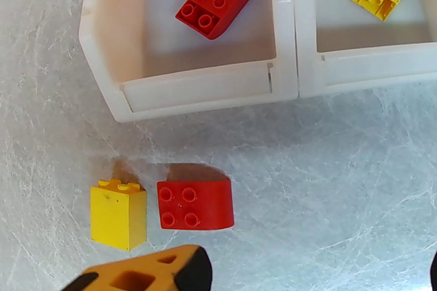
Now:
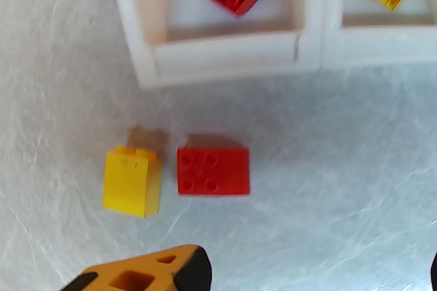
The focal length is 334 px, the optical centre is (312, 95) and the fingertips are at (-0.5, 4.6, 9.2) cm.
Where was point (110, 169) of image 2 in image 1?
[94, 203]
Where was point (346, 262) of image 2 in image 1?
[335, 289]
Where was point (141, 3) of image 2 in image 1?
[105, 39]
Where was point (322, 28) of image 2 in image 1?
[296, 55]
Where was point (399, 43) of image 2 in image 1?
[387, 64]
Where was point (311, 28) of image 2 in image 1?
[284, 56]
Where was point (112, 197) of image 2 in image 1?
[99, 230]
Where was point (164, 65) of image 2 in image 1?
[135, 100]
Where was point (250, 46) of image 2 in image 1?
[219, 78]
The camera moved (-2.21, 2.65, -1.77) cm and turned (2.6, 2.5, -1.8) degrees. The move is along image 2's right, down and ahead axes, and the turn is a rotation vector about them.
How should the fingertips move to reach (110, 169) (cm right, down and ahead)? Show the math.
In image 1: (94, 203)
Lens distortion: too large to triangulate
Depth ≈ 17.9 cm
Right of the camera ≈ -13.0 cm
Down from the camera ≈ 4.8 cm
Offset = (right, down, depth) − fingertips = (-13.0, 4.8, 17.9) − (-0.5, 4.6, 9.2) = (-12.5, 0.2, 8.7) cm
Would closing now pinch that exact spot? no
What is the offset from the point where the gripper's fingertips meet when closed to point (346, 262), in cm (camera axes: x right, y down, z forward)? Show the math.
In image 1: (335, 289)
Lens distortion: too large to triangulate
Depth ≈ 21.6 cm
Right of the camera ≈ 2.4 cm
Down from the camera ≈ 12.1 cm
Offset = (right, down, depth) − fingertips = (2.4, 12.1, 21.6) − (-0.5, 4.6, 9.2) = (2.9, 7.5, 12.4) cm
Would closing now pinch that exact spot? no
